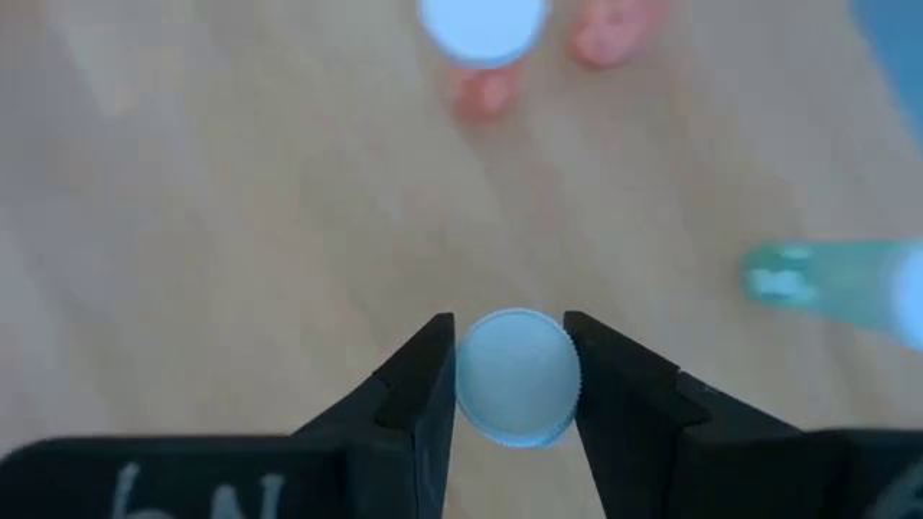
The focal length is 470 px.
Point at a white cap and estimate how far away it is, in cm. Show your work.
Position in the image: (485, 30)
Edge pixels: (430, 34), (537, 34)
Span in pixels = 537 - 430 = 107 px
Actual span: about 2.3 cm
Distance from the camera = focal length * actual span / span in pixels = 470 * 2.3 / 107 = 10.1 cm
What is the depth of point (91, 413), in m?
0.32
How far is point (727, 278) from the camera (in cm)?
15.9
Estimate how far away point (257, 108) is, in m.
0.30
